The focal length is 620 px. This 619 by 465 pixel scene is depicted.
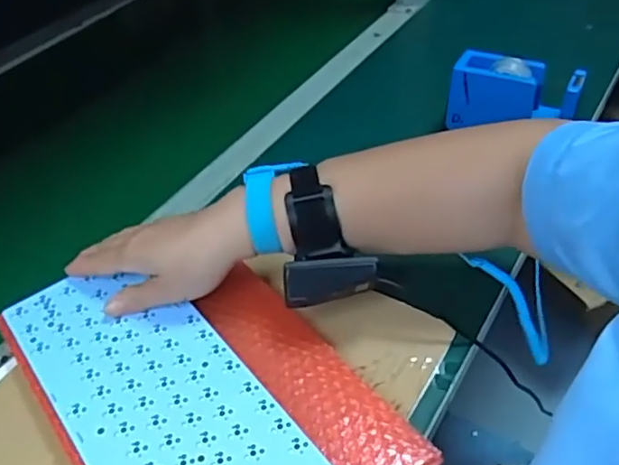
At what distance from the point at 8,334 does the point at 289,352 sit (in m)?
0.223

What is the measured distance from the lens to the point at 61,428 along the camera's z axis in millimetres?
428

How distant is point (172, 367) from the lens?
455 mm

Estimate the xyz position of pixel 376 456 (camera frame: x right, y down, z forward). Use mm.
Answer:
(43, 143, 392)

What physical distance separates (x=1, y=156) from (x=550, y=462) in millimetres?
747

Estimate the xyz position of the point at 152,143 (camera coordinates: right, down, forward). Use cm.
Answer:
(-22.3, -12.8, 90.7)

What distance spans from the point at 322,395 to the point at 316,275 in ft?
0.279

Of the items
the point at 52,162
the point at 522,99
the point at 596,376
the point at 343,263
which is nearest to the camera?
the point at 596,376

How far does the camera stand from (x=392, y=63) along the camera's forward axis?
85.0cm

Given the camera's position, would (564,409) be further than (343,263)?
No

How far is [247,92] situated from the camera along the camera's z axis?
104.5 centimetres

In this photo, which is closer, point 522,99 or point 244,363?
point 244,363

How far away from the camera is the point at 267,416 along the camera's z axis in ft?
1.371

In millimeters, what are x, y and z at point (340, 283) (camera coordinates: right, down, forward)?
(23, 38, 455)

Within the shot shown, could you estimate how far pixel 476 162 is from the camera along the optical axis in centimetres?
42.9

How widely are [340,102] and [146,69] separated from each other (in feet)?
1.164

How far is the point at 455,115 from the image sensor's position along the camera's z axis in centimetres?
66.5

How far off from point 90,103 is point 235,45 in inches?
11.89

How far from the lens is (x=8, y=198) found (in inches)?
31.79

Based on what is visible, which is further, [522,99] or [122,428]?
[522,99]

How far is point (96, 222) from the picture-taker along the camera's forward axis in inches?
33.50

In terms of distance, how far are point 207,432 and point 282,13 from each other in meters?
0.861

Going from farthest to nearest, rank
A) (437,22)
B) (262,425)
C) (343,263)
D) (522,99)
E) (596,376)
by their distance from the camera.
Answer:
(437,22) → (522,99) → (343,263) → (262,425) → (596,376)
